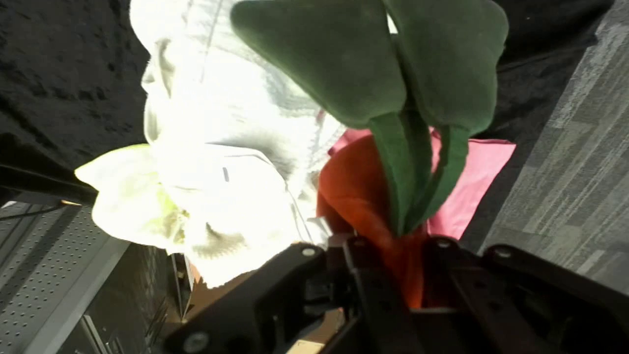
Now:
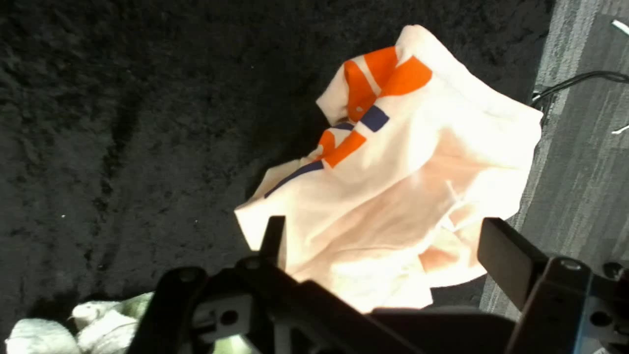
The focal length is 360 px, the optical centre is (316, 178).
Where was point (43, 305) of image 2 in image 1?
out of view
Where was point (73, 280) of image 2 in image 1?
out of view
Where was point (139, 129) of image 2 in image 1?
out of view
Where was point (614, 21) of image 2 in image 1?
out of view
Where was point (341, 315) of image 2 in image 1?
on the gripper
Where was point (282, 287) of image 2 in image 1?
on the gripper
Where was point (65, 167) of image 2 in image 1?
out of view
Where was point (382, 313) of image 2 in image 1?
on the gripper
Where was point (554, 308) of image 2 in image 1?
on the gripper
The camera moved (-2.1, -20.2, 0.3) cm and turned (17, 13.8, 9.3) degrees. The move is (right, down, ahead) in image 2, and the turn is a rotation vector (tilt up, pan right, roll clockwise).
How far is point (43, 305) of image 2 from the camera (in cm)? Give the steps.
Same point in image 1: out of view, so can't triangulate
Estimated depth ≈ 27.1 cm
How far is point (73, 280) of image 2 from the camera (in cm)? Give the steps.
Same point in image 1: out of view, so can't triangulate
Estimated depth ≈ 26.9 cm
